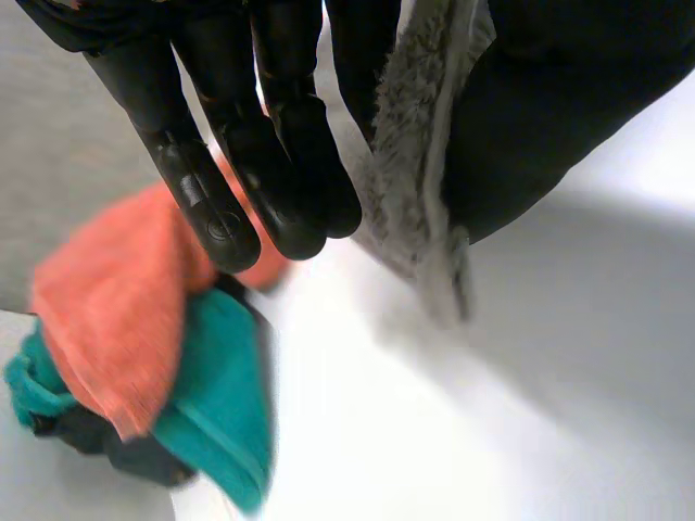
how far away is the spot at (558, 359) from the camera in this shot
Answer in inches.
I'd estimate 6.7 inches.
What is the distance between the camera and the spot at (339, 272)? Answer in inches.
The spot at (339, 272) sits about 11.5 inches away.
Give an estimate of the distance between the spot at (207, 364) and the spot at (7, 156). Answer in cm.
They're about 51.0 centimetres apart.
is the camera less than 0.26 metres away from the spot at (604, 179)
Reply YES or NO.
YES
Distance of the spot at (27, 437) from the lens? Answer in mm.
It's roughly 433 millimetres from the lens.
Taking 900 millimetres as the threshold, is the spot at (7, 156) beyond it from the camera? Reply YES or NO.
NO
